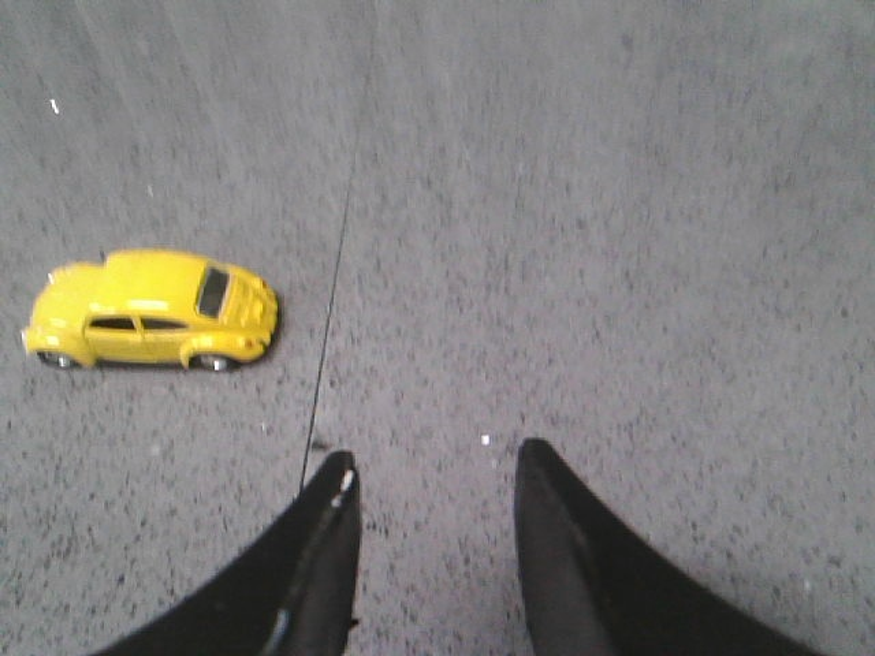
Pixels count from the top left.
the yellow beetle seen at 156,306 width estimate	5 cm
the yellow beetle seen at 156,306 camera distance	28 cm
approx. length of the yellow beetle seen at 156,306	10 cm
